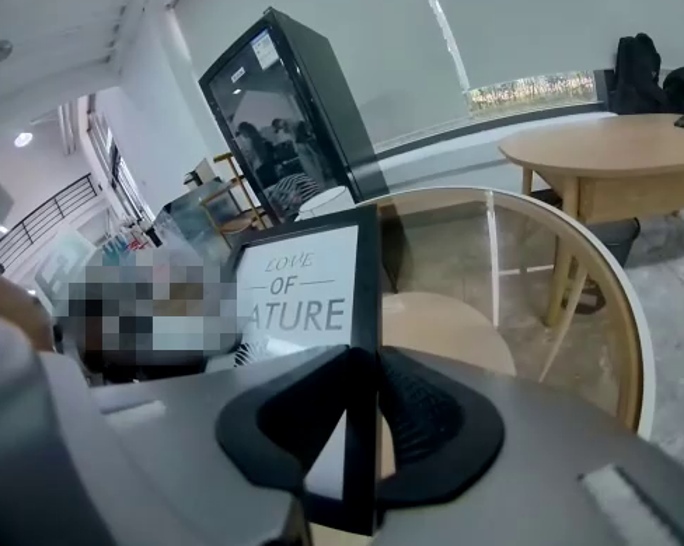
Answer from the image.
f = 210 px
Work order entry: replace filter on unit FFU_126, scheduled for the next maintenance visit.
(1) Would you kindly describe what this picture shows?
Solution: A gripper with black fingers holds a framed sign in front of a round glass-topped table, with a tall black glass-fronted cabinet, a wooden table and a large window blind in the bright room behind.
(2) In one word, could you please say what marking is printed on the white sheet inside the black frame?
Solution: Text
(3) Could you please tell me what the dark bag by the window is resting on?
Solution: The dark bag is on the wooden table at the right.
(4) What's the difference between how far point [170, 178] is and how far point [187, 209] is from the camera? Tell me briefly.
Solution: Roughly 23.6 in.
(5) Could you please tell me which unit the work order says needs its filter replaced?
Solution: Unit FFU_126
